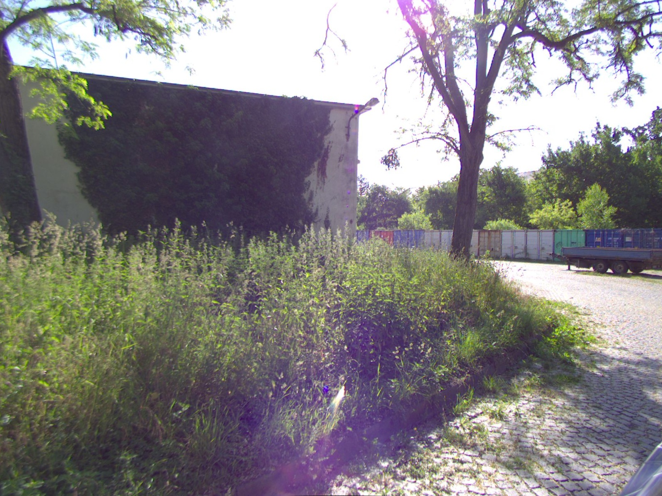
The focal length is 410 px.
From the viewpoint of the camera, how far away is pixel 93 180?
32.5ft

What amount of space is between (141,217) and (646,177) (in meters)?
54.5

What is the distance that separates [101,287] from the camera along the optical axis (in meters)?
3.72

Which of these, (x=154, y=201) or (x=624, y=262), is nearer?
(x=154, y=201)

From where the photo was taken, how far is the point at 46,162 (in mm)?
9461

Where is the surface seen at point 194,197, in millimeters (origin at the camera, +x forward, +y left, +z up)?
(10934, 3595, 1294)

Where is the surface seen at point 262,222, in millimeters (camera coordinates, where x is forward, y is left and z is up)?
(11993, 2000, 706)

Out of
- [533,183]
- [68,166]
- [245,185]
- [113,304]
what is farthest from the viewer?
[533,183]

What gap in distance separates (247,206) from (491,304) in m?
7.41

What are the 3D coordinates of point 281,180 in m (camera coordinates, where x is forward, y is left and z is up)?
(12.25, 1.45, 1.95)

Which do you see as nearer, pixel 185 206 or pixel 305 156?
pixel 185 206

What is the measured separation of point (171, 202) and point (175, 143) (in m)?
1.48

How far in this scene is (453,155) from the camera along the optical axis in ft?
37.1

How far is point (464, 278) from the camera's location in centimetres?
613

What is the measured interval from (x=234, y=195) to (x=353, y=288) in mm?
7512

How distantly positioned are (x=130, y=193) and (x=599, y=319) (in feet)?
35.7

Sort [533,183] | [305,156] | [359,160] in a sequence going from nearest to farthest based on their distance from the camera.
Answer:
[305,156] → [359,160] → [533,183]

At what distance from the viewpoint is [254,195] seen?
12.1 meters

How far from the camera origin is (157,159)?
422 inches

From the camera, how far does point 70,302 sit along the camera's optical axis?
3.45 m

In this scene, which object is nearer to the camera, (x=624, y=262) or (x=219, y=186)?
(x=219, y=186)

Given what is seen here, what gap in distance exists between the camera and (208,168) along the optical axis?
1111 cm

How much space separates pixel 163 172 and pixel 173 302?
733 centimetres
